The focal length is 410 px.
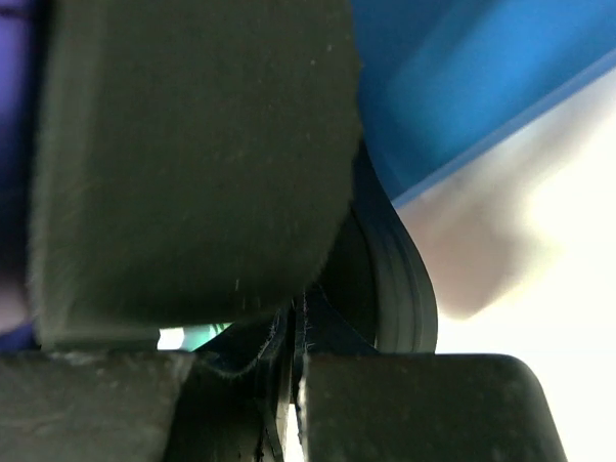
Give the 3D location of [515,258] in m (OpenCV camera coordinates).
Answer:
(0.091, 0.012, 0.176)

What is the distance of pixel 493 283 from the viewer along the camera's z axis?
0.184 meters

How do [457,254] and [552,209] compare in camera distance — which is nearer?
[552,209]

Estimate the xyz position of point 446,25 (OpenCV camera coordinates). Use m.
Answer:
(0.068, -0.100, 0.194)

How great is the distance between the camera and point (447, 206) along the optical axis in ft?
0.673

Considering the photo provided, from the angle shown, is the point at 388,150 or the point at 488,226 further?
the point at 388,150

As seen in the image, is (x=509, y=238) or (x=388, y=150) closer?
(x=509, y=238)

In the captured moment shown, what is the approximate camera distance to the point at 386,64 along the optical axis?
225 millimetres

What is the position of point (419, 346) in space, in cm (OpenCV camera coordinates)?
(4.5, 4.7, 16.3)

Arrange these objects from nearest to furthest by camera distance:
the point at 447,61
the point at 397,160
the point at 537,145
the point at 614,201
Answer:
1. the point at 614,201
2. the point at 537,145
3. the point at 447,61
4. the point at 397,160

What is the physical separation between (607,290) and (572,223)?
0.089 ft

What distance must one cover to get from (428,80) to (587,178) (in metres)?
0.088

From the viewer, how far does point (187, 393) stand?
0.111 feet

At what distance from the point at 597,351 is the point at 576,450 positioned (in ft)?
0.132

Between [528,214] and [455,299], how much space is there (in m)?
0.055

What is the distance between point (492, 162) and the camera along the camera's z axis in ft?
0.605

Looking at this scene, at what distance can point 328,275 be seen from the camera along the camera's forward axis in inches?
5.99

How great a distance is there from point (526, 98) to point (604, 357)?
0.338 ft

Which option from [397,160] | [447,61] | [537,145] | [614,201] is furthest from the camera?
[397,160]

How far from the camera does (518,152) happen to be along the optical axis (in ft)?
0.571

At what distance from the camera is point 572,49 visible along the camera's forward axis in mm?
147

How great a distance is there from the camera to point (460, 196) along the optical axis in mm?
199

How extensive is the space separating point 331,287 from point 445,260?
0.084m
